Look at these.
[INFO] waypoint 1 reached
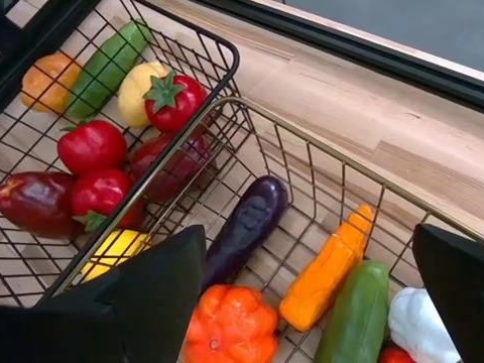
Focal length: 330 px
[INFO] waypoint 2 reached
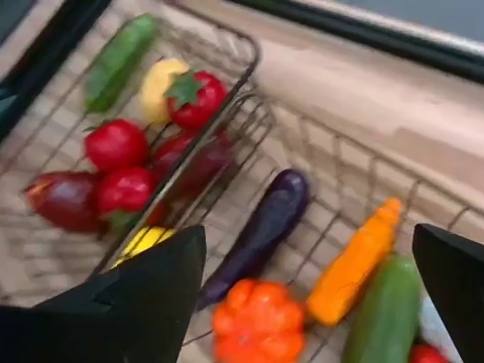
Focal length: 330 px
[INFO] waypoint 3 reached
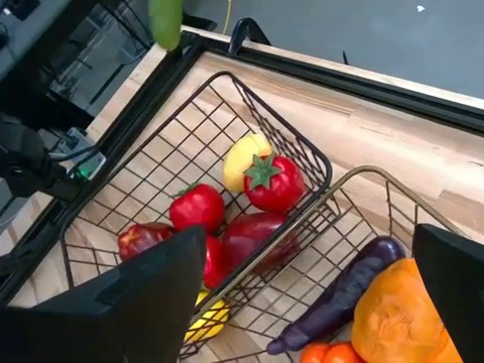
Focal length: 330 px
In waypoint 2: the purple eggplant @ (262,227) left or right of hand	Left
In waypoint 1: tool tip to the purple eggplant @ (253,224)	201 mm
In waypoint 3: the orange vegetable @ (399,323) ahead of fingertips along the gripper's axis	96 mm
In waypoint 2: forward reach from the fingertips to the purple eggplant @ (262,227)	176 mm
